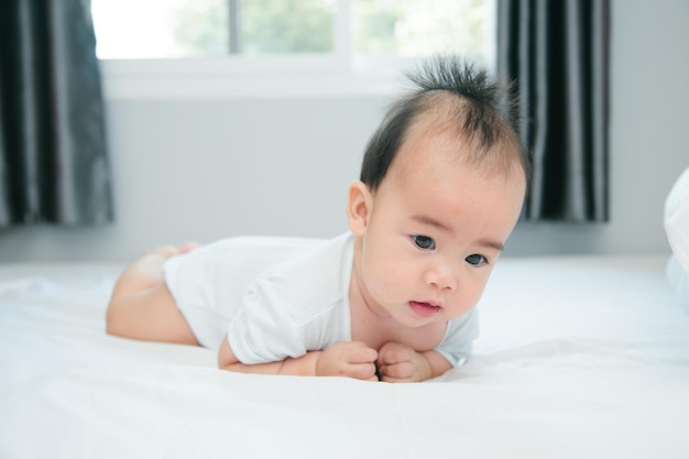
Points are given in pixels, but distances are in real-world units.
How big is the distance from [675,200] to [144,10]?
233 centimetres

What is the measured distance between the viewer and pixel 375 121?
103 inches

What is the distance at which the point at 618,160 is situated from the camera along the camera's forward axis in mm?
2605

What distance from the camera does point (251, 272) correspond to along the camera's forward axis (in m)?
1.36

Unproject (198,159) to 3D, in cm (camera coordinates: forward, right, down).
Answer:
(261, -52, -25)

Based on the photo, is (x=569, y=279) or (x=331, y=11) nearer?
(x=569, y=279)

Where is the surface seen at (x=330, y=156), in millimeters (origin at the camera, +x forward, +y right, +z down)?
(2609, -49, -261)

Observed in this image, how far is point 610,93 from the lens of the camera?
2.57m

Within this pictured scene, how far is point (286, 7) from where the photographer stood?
116 inches

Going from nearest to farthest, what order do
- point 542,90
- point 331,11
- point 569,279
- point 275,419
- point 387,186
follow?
1. point 275,419
2. point 387,186
3. point 569,279
4. point 542,90
5. point 331,11

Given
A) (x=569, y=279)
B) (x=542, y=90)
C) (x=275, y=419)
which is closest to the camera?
(x=275, y=419)

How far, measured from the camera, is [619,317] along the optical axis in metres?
1.46

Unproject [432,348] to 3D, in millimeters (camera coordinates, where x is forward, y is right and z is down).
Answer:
(1203, 145, 197)

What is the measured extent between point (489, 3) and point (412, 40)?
1.25 feet

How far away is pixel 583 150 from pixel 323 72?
3.11 ft

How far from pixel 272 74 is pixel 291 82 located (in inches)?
3.2

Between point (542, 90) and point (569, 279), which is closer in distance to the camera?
point (569, 279)

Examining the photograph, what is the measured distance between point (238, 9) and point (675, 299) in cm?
206

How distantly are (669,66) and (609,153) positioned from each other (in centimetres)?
38

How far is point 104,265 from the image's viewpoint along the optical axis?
225 centimetres

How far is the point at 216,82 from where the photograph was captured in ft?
8.61

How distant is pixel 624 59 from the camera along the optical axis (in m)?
2.59
